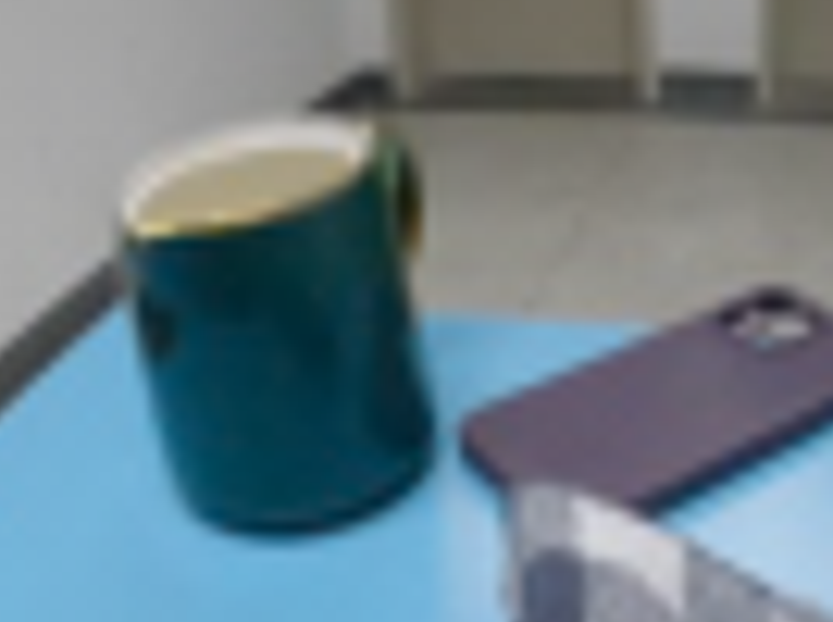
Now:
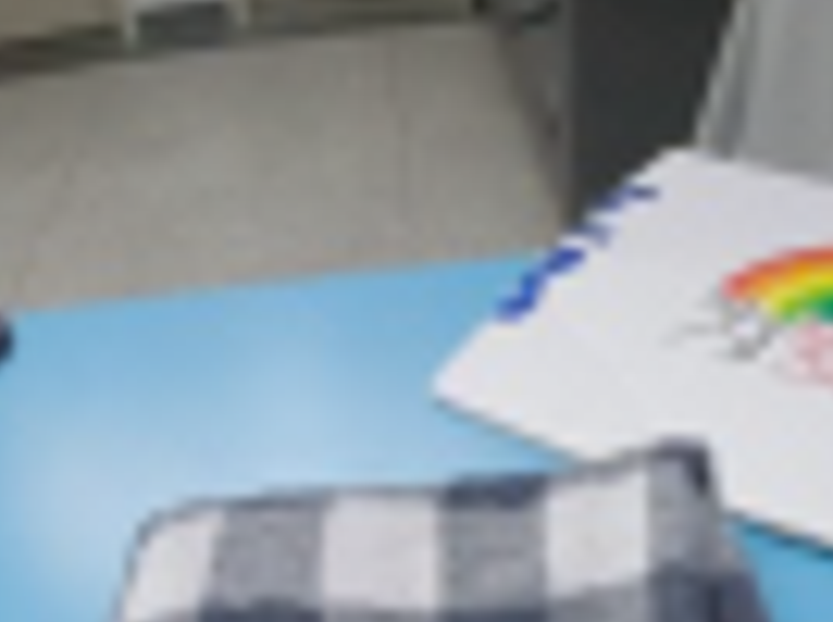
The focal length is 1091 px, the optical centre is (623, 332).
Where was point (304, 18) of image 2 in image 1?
[825, 106]
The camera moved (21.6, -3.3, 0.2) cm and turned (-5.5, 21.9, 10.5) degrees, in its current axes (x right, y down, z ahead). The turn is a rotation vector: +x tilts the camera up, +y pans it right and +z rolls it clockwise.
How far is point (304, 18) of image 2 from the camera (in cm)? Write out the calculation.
Match in image 1: (825, 106)
Lens distortion: too large to triangulate
Depth by eye ~ 337.2 cm
